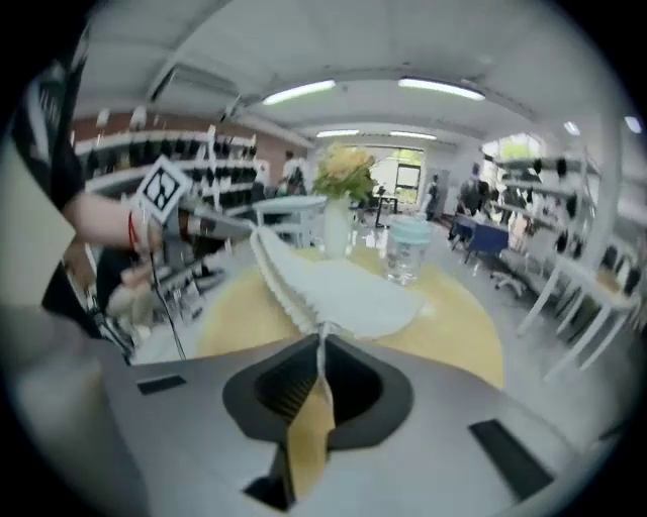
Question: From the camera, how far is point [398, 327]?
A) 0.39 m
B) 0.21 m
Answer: B) 0.21 m

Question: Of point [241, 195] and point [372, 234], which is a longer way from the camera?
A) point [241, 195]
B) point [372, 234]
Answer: B) point [372, 234]

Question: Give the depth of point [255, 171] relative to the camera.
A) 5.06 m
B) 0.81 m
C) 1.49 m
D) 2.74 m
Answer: D) 2.74 m

